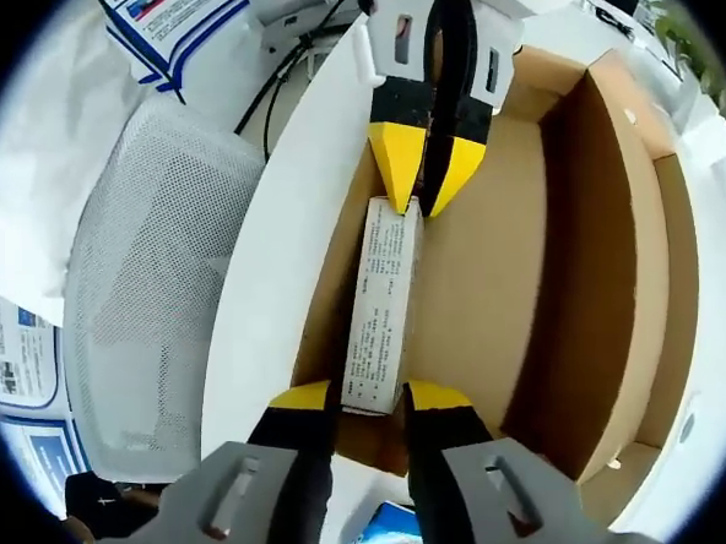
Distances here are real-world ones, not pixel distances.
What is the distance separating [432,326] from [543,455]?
12.4cm

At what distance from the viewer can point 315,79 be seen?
283 mm

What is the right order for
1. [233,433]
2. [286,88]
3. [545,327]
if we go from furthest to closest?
[286,88], [233,433], [545,327]

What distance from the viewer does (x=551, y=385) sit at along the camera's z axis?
0.128 meters

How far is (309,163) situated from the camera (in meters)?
0.244

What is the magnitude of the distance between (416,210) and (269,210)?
16.9 cm

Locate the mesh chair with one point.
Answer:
(149,275)

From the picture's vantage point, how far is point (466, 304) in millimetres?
176

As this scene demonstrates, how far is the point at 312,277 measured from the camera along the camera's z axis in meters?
0.215

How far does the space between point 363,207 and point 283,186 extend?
14.6cm

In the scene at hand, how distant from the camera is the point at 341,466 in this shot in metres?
0.173

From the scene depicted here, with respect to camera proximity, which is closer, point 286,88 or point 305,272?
point 305,272

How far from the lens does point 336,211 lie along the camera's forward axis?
0.223 m

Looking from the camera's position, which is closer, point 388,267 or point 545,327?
point 388,267

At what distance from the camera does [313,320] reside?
4.54 inches

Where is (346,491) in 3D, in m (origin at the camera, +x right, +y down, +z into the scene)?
(-0.016, 0.193, 0.165)

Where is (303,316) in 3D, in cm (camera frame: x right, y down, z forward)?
(-5.0, 3.7, 21.0)

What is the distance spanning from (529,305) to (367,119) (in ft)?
0.769
